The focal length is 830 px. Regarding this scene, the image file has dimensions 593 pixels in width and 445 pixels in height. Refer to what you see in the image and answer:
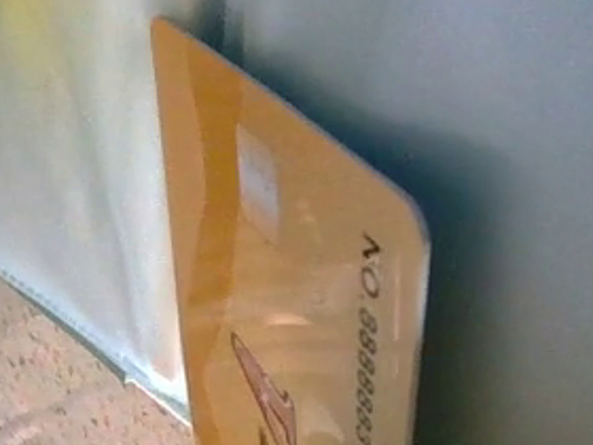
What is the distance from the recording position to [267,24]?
0.094m

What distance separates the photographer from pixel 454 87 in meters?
0.076

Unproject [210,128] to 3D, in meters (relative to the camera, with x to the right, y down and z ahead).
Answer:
(-0.009, -0.010, 0.093)

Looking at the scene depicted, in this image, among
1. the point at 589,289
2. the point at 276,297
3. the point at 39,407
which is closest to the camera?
the point at 589,289

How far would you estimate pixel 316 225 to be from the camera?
82 mm

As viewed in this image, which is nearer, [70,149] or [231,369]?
[231,369]

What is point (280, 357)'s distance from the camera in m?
0.094

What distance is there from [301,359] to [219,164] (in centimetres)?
2.3

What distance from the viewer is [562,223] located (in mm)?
71

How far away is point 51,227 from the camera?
0.478 ft

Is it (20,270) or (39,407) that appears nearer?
(20,270)

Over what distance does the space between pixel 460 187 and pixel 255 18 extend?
32 mm

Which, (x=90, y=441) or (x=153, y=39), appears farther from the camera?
(x=90, y=441)

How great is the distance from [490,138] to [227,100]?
0.096 feet

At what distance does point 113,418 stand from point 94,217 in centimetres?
5.3

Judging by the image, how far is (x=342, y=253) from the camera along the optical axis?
0.080m

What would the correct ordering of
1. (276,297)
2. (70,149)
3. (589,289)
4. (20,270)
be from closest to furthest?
1. (589,289)
2. (276,297)
3. (70,149)
4. (20,270)

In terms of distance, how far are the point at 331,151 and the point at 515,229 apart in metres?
0.019

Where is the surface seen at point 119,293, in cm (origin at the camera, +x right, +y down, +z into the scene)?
(-2.8, 1.1, 13.5)

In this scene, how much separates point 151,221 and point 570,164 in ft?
0.223

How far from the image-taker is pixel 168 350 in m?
0.129

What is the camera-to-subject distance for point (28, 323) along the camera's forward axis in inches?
7.33

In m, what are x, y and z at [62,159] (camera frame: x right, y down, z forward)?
(-0.037, -0.010, 0.135)
